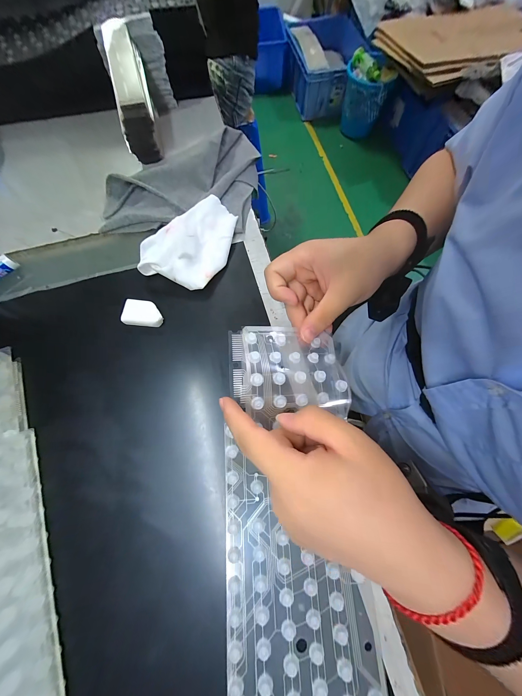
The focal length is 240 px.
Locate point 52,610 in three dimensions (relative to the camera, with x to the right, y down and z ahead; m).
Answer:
(-0.158, 0.199, 0.181)

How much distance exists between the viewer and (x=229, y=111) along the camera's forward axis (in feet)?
2.84

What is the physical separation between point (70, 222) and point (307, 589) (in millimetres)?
456

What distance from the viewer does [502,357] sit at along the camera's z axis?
183mm

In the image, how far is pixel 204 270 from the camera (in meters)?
0.26

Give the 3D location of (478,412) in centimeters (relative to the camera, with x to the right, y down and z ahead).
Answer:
(19.5, 5.8, 21.4)

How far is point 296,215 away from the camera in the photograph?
1429mm

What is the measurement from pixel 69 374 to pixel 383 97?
236.4 centimetres

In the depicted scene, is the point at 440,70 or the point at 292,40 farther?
the point at 292,40

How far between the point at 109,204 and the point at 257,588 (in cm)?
43.1

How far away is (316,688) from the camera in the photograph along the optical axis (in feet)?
0.55

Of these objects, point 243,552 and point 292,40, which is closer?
point 243,552

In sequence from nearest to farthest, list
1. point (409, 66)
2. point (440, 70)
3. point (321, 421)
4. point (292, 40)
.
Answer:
point (321, 421)
point (440, 70)
point (409, 66)
point (292, 40)

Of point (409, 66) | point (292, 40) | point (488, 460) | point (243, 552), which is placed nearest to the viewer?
point (243, 552)

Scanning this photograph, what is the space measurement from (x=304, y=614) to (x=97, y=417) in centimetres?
23.6

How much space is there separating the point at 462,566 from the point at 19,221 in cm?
54.0

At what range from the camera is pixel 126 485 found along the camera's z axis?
209mm

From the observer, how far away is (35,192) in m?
0.32

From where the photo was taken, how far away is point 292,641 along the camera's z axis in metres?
0.17

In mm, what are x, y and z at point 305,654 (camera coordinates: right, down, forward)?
(32, 222, 172)

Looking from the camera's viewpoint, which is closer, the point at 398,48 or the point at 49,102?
the point at 49,102

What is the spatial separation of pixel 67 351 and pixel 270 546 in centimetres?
26.3

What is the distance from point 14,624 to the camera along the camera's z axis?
0.17 metres
